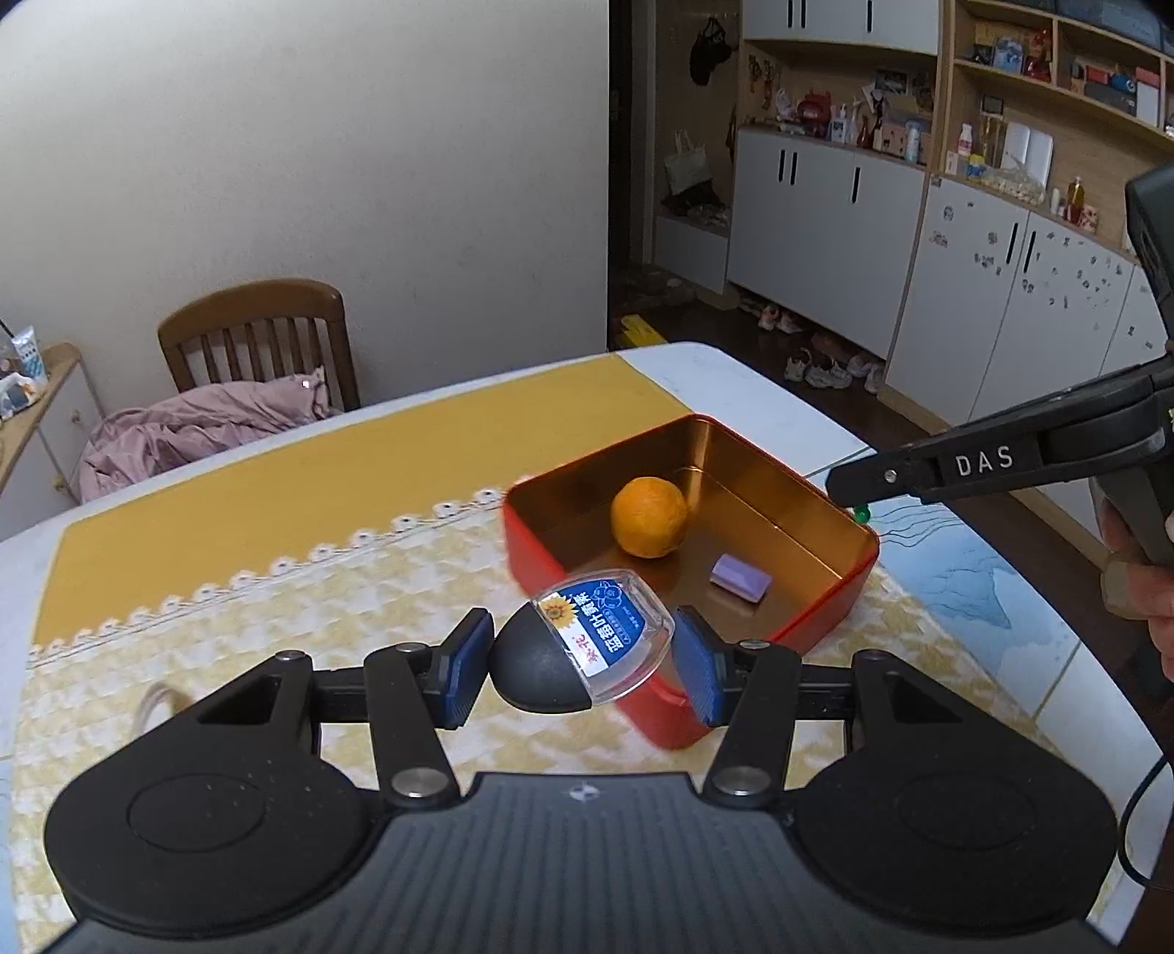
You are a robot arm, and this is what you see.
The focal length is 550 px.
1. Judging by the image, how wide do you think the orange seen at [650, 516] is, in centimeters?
Around 5.1 centimeters, I'd say.
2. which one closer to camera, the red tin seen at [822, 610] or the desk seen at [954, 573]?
The red tin is nearer.
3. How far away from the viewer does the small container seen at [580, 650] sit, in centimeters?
Roughly 14.1 centimeters.
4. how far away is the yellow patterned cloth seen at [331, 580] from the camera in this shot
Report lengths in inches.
Its depth is about 14.4 inches.
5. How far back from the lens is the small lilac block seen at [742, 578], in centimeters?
The camera is 34.3 centimeters from the small lilac block seen at [742, 578].
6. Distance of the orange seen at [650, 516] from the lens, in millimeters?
The depth is 347 millimeters.
